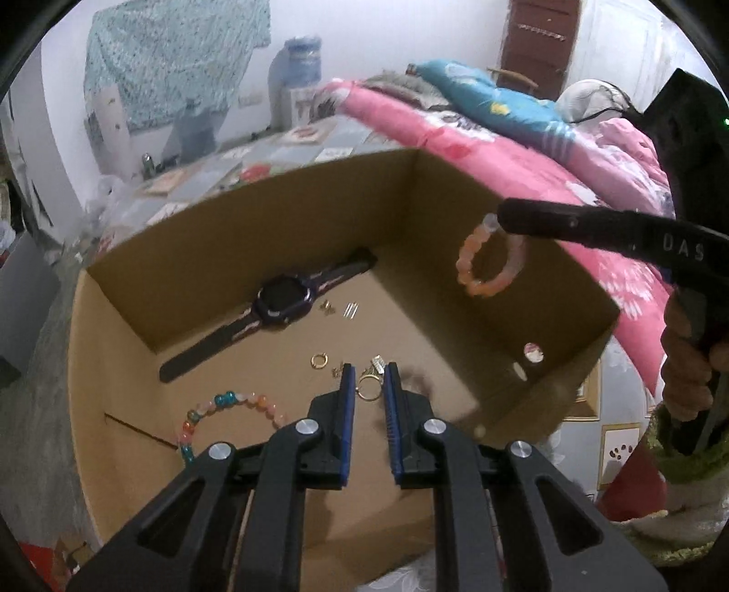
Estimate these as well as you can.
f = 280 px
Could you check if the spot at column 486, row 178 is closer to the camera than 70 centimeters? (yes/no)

yes

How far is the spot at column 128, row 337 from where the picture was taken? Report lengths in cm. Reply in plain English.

Its depth is about 16.7 centimeters.

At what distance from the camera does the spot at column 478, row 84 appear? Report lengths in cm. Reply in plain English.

56.2 centimeters or so.

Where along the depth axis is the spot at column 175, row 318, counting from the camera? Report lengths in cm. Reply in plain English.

It's 21.0 centimeters away.

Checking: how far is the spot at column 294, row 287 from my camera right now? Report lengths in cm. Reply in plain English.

I'd estimate 25.3 centimeters.

